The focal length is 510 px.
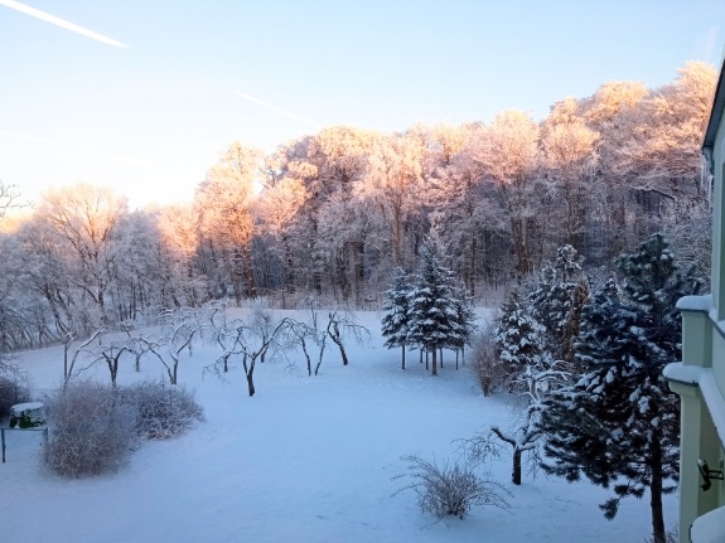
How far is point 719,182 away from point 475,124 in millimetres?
34250

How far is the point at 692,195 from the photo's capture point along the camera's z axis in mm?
21520

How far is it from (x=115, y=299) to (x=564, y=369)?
2622 centimetres

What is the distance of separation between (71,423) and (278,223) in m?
23.8

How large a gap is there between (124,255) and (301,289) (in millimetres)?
11244

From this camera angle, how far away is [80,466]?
32.0ft

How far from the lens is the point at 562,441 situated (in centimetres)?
779

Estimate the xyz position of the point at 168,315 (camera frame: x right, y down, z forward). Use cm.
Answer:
(-985, 224, 2566)

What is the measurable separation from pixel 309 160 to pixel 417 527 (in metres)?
31.9

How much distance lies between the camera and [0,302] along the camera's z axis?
11.4m

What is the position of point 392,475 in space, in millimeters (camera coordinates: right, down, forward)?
(627, 4259, 10667)

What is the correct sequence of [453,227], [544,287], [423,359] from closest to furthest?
[544,287] < [423,359] < [453,227]

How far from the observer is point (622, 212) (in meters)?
27.3

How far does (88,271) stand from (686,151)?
96.3 ft

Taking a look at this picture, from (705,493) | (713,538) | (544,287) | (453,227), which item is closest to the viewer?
(713,538)

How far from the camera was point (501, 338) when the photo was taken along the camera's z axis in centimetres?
1875

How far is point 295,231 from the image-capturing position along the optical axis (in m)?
34.2

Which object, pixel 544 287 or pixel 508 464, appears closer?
pixel 508 464

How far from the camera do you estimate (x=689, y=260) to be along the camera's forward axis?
52.1 feet

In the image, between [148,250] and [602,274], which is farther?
[148,250]

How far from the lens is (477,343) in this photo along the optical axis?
66.5 feet

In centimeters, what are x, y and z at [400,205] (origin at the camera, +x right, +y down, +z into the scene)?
(235, -409, 3189)

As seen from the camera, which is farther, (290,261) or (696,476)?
(290,261)
